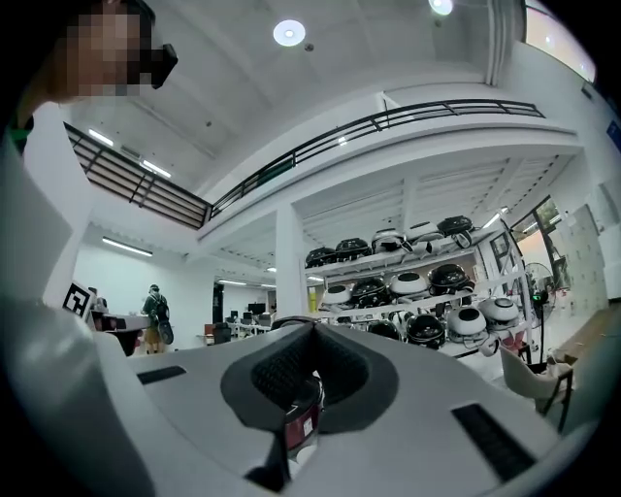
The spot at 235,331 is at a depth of 533.7 cm.
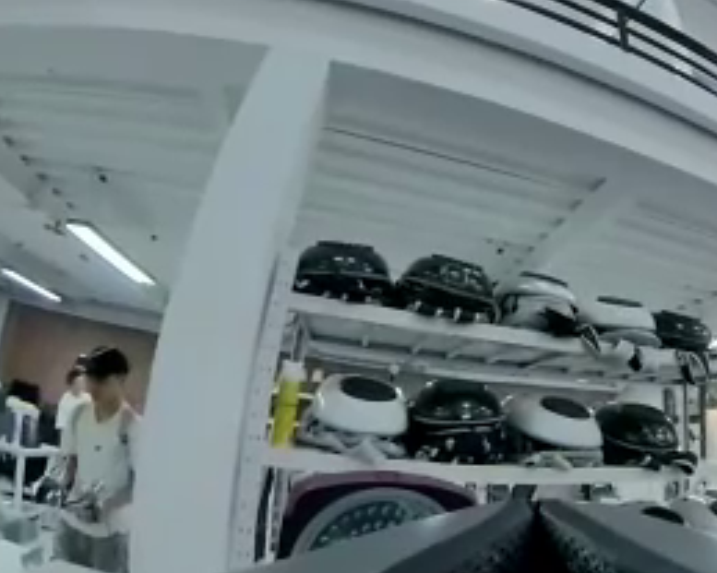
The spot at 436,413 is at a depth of 122.6 cm.
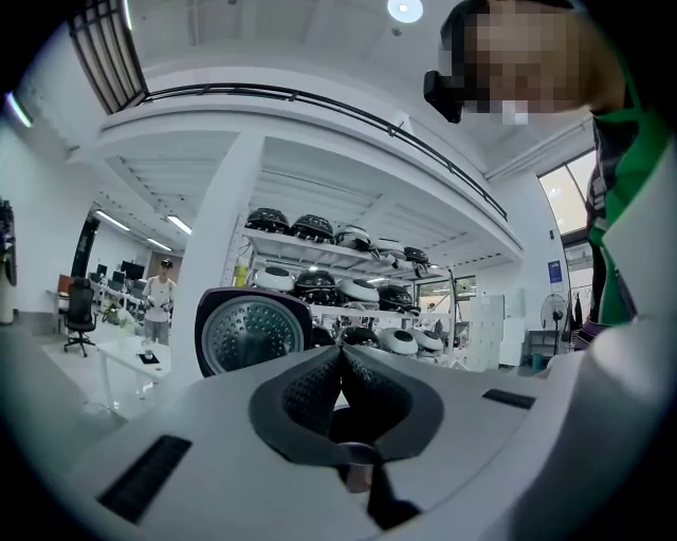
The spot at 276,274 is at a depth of 103.8 cm.
